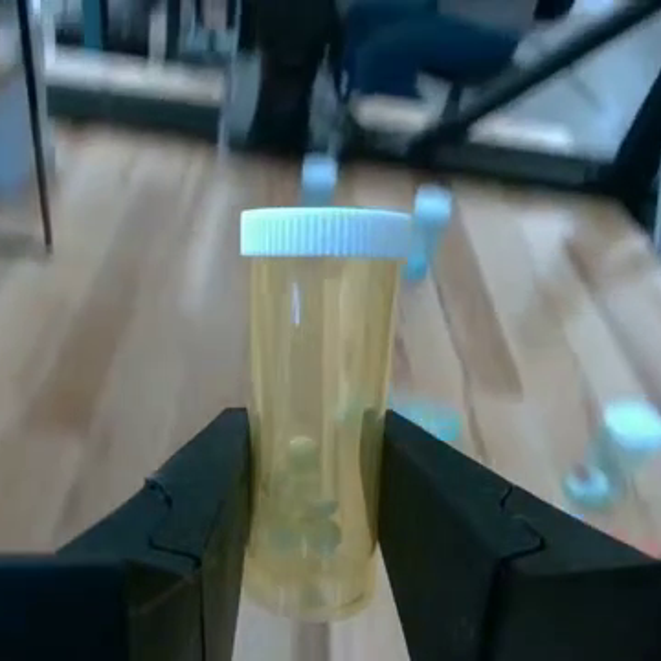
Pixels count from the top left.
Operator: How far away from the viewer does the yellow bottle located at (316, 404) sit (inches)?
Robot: 3.6 in
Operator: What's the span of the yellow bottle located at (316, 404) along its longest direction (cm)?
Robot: 6.6 cm
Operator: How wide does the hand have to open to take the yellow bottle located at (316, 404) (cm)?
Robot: 2.2 cm
